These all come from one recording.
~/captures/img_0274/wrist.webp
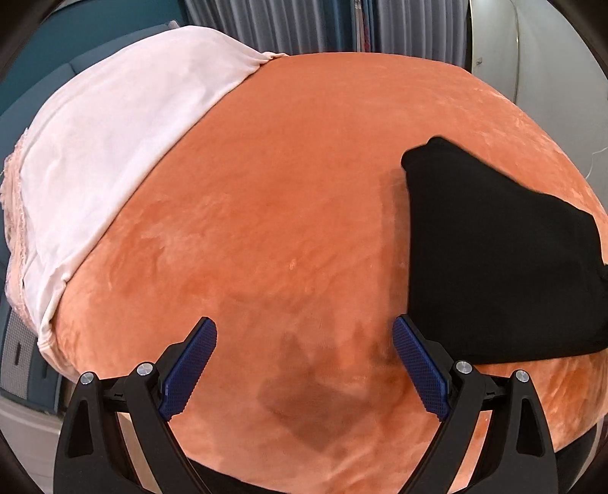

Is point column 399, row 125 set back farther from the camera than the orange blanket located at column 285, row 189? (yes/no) yes
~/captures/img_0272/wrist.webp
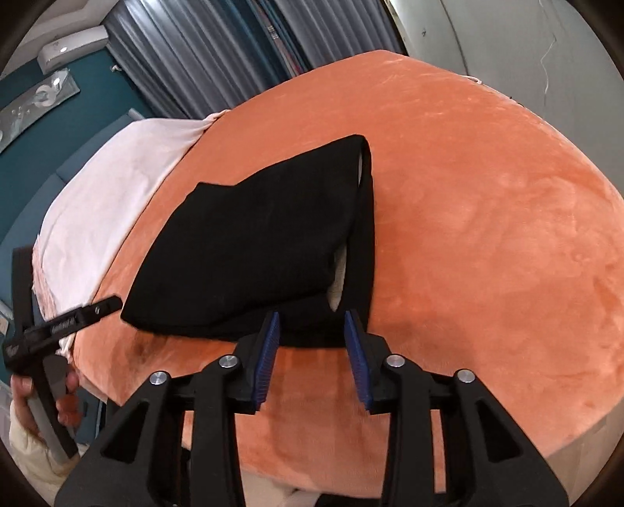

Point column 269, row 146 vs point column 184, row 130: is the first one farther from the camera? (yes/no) no
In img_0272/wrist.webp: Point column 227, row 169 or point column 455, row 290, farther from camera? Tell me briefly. The more distant is point column 227, row 169.
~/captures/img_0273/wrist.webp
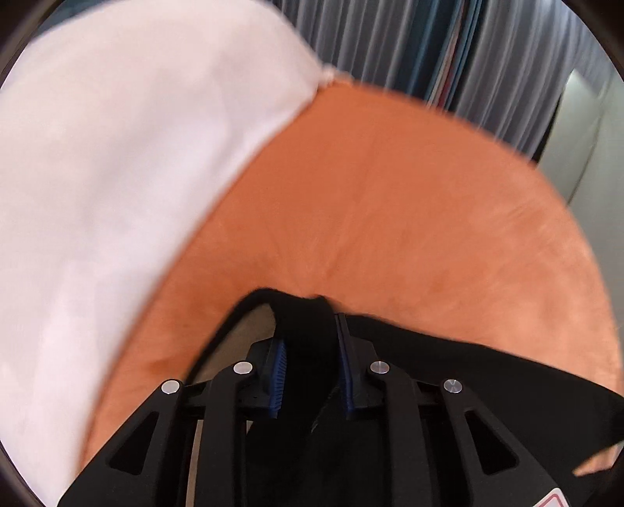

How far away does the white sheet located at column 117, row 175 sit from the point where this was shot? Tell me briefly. 7.2 inches from the camera.
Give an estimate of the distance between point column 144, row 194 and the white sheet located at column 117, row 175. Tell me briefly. The distance is about 1.7 inches.
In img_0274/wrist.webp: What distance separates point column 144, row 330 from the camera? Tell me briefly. Its depth is about 7.1 inches.
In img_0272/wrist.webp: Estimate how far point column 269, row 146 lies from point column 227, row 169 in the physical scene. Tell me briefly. Somewhere around 4.1 inches.
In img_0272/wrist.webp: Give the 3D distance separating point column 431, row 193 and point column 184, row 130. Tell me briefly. Straight line: 53.8 inches.
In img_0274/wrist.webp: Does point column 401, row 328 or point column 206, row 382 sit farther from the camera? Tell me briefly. Farther: point column 206, row 382
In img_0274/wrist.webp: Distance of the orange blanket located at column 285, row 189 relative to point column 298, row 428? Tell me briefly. It's about 9.5 inches.
